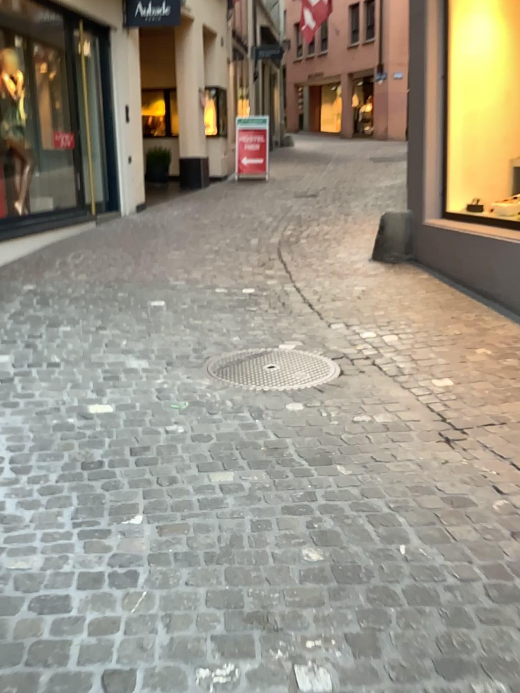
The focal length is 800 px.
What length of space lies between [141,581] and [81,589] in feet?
0.53

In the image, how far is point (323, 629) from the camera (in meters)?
2.02

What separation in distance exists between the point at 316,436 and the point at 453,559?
1002 millimetres

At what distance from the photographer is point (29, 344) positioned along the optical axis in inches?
173

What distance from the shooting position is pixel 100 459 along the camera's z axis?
2.99 meters

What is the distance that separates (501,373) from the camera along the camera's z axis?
4060 millimetres

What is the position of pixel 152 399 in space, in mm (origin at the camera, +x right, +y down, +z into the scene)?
(-489, 242, 3617)

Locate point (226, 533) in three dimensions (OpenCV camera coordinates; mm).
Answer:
(-103, 579, 2479)

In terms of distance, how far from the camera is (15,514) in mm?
2558

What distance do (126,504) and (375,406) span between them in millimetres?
1384

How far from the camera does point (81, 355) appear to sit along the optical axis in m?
4.23

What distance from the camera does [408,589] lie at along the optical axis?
2198mm

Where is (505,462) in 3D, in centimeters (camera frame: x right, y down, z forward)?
(93, 44, 304)

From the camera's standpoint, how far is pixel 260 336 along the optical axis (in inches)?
184

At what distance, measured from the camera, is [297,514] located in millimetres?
2607
